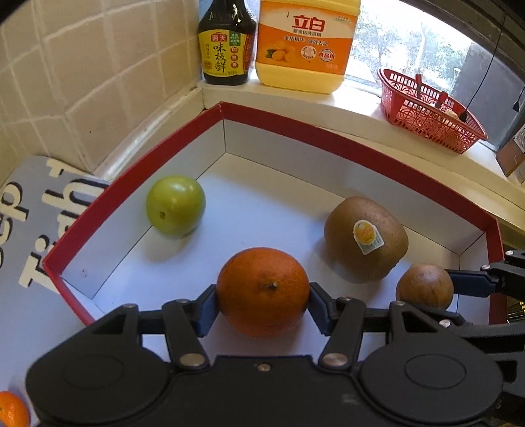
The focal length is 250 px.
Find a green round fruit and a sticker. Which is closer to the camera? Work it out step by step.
Green round fruit: at (176, 205), depth ≈ 17.4 cm
Sticker: at (364, 240), depth ≈ 15.4 cm
Depths: 15.4 < 17.4
Closer to the camera: sticker
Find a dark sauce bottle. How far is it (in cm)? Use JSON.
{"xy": [226, 43], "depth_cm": 27.7}
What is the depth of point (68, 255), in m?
0.128
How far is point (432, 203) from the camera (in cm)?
18.1
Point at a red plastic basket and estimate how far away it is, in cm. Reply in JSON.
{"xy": [430, 115], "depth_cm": 26.7}
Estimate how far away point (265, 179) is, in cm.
24.5
